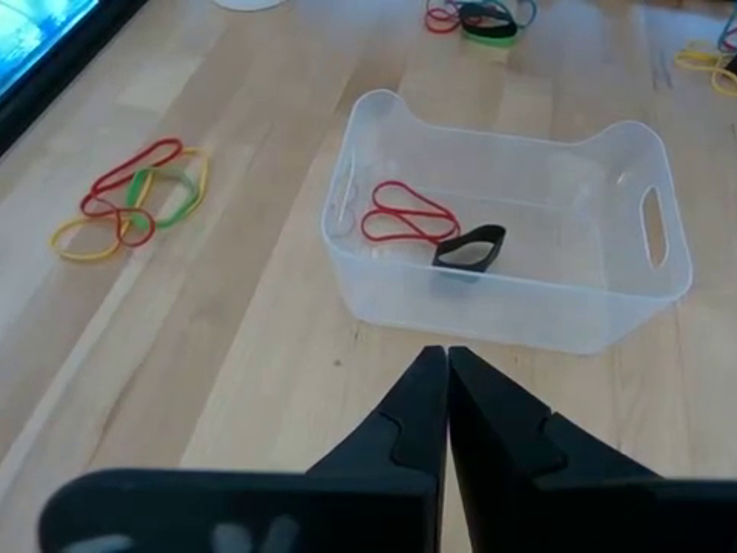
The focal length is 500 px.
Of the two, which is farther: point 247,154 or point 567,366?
point 247,154

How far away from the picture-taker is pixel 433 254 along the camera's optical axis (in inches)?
13.65

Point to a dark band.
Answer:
[469,245]

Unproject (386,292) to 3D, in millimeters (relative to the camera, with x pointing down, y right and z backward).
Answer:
(9, 10, -280)

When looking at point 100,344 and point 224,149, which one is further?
point 224,149

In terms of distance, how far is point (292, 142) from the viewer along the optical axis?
0.413 metres

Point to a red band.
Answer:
(403,215)

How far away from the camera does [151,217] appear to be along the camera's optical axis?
36.7cm

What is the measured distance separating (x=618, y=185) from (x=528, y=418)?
0.326m

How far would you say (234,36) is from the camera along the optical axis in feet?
1.628

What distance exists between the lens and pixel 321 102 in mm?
442

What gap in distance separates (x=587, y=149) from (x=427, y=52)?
0.709 ft

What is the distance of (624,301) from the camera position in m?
0.247

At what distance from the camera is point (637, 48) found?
0.499 m

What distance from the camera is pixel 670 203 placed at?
0.922 feet

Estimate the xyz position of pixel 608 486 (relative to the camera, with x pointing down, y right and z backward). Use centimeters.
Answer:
(1.7, 1.9, -3.9)

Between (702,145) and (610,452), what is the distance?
1.520 feet

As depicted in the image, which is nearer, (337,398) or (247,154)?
(337,398)

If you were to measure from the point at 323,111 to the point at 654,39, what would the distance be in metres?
0.362
